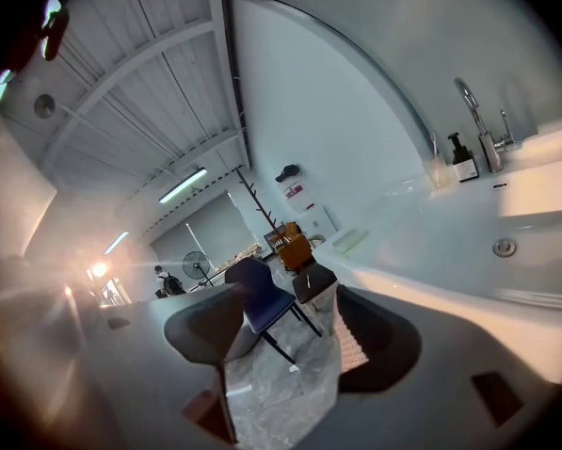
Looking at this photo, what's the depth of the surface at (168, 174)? 7.5 ft.
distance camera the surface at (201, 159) Depth: 8.9 ft.
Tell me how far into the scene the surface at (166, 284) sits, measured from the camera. The depth is 8.7 ft.
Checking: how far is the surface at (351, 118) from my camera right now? 1.8 ft, roughly.
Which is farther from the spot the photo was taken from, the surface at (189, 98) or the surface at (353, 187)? My answer is the surface at (189, 98).
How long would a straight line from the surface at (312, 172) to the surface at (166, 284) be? I'd say 12.3 ft.
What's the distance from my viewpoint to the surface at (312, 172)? Maybe 4.3 ft.
